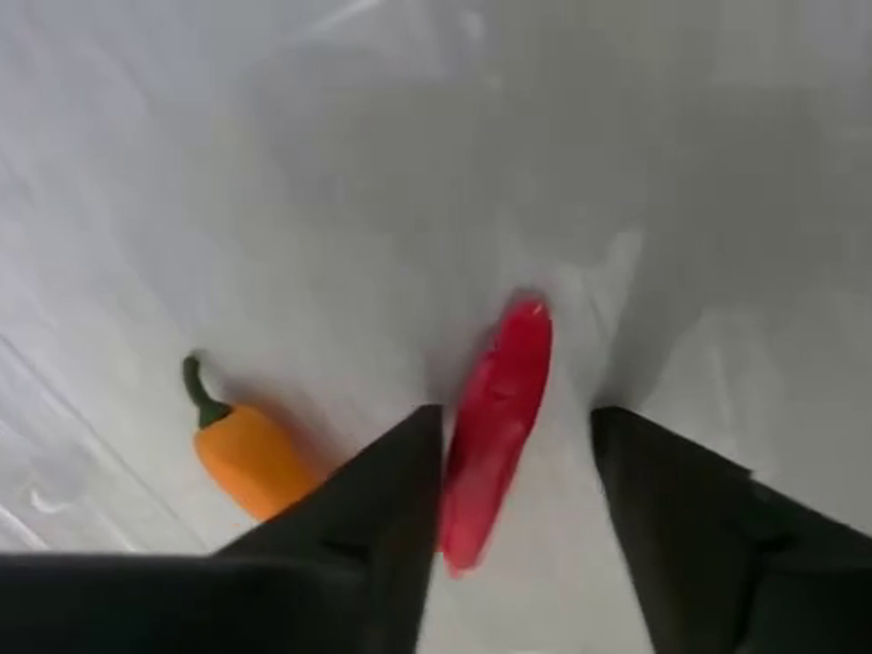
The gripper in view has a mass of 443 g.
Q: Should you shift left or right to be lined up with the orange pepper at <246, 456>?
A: left
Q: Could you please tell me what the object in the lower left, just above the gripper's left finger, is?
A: It is an orange pepper, or a toy one, with a green stem.
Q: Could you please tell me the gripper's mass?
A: 443 g
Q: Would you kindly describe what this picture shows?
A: A dark two-fingered gripper is positioned over a shiny greyish surface, with a glossy red pepper-like object between its fingers and an orange pepper with a green stem off to the left.
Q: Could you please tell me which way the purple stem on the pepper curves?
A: The pepper's stem is actually green, not purple, and it curves up and to the left.
